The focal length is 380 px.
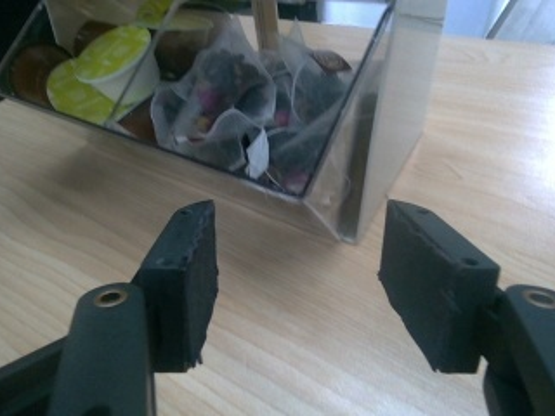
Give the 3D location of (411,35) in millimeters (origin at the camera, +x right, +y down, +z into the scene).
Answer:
(66, -85, 186)

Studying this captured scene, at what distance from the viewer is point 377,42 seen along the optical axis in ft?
0.526

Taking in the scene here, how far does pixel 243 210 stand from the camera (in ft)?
0.836

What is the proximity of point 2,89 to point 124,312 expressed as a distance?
277mm

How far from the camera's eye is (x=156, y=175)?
0.291 metres

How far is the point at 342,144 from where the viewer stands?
172 millimetres

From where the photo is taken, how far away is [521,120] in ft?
0.940

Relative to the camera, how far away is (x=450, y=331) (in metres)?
0.076

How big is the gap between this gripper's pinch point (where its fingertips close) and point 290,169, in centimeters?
5.9

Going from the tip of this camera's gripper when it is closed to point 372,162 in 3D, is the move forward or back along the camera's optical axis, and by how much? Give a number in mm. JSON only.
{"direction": "forward", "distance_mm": 82}

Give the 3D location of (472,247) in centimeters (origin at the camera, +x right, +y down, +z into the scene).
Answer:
(4.0, 0.8, 7.8)

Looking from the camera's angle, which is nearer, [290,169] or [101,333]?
[101,333]

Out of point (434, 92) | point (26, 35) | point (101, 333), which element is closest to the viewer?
point (101, 333)

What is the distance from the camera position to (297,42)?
0.192 metres

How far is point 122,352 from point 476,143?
0.934 feet

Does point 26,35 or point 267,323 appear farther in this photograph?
point 26,35

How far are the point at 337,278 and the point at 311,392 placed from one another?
2.46 inches

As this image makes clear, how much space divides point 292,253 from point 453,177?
0.122m

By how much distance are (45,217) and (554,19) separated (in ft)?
7.363

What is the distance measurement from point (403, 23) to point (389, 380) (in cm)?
16.1

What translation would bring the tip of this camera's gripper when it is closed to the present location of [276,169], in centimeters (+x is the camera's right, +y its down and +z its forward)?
(-0.6, -2.4, 5.7)

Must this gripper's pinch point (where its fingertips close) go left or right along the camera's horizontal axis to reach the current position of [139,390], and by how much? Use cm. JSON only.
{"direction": "left", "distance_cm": 2.4}

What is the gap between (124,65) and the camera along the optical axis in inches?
8.67

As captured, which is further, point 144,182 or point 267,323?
point 144,182

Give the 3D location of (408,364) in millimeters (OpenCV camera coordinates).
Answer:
(60, 72, 175)

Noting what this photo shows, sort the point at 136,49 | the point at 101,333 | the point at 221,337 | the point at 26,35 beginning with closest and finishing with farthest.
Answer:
the point at 101,333, the point at 221,337, the point at 136,49, the point at 26,35

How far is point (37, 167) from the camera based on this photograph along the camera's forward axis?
0.321m
